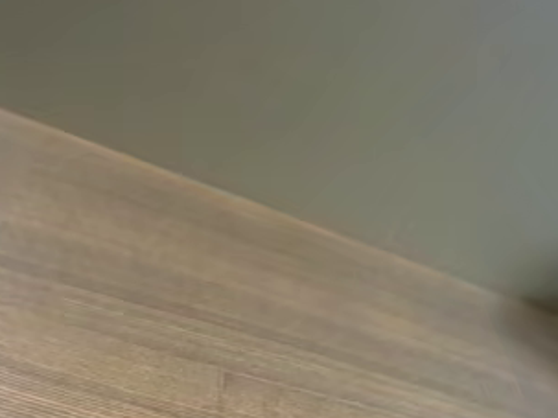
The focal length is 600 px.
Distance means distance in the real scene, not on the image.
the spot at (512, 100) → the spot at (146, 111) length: 0.354 m
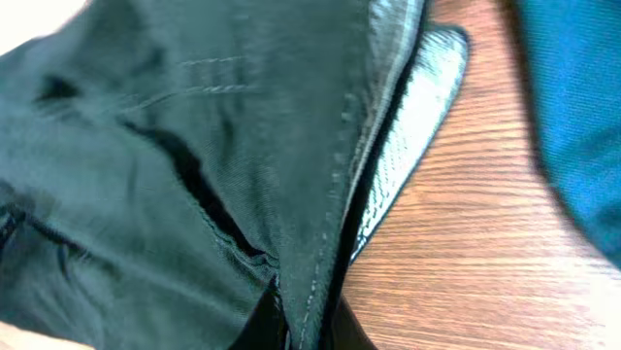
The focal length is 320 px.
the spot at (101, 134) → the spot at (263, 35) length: 0.155 m
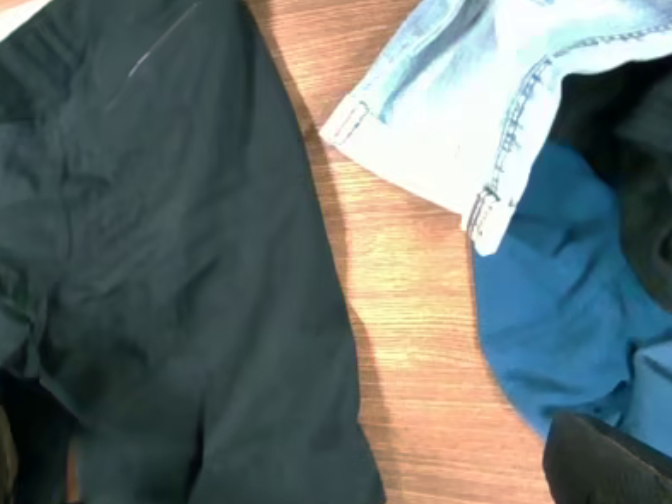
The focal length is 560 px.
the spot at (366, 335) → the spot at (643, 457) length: 0.330 m
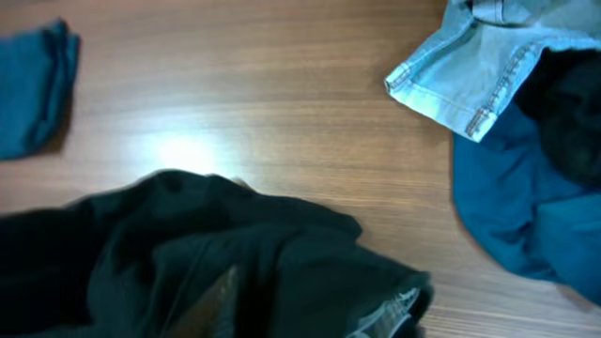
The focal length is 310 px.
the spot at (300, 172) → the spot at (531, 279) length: 0.313 m
